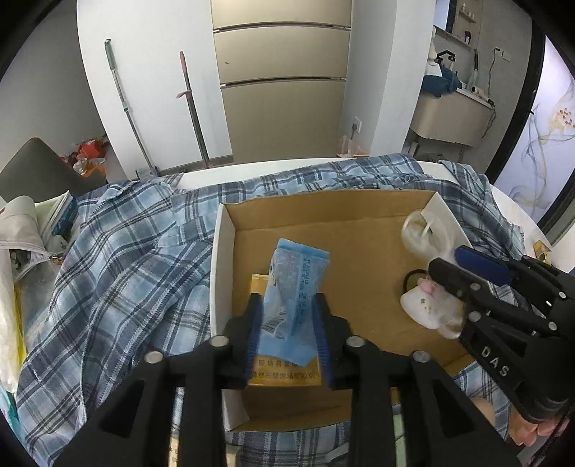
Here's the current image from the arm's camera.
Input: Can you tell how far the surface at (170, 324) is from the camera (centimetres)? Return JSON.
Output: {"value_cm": 16.6}
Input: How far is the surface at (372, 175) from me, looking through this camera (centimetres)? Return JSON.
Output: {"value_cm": 27.2}
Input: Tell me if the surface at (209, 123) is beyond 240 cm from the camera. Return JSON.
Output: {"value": false}
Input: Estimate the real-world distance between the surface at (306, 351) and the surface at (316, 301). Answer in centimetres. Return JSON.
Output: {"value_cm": 3.6}
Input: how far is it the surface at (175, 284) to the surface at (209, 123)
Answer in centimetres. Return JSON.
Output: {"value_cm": 139.8}
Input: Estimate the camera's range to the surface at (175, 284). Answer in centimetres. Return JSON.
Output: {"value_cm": 17.7}
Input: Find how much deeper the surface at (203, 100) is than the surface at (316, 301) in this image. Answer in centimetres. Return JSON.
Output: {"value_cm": 97.8}
